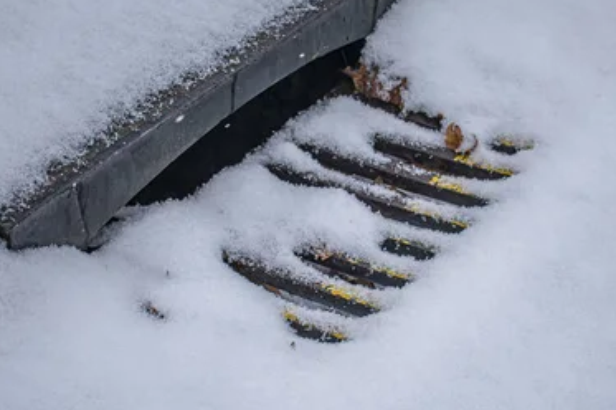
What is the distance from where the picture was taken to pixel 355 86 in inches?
123

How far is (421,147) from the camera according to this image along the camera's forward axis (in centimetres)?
290

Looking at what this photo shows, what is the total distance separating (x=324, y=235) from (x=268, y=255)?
0.19 meters

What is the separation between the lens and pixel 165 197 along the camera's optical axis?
2.76 m

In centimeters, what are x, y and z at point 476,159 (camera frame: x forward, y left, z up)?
(284, -57, 15)

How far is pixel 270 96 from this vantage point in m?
3.12

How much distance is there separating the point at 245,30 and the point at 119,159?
615 mm

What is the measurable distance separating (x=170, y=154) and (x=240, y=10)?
0.52 m

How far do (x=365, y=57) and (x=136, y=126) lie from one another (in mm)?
1098

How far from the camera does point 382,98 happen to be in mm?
3068

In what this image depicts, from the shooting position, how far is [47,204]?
84.7 inches

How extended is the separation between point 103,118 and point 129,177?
0.18 metres

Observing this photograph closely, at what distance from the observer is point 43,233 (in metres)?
2.21

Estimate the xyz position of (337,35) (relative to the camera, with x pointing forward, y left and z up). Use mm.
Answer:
(2920, -102, 578)

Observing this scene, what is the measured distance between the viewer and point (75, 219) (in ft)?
7.46

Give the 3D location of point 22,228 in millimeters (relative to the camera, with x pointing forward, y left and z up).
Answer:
(2136, 716, -60)

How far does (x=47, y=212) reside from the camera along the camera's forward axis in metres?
2.17

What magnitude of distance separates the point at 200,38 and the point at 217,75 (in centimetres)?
15
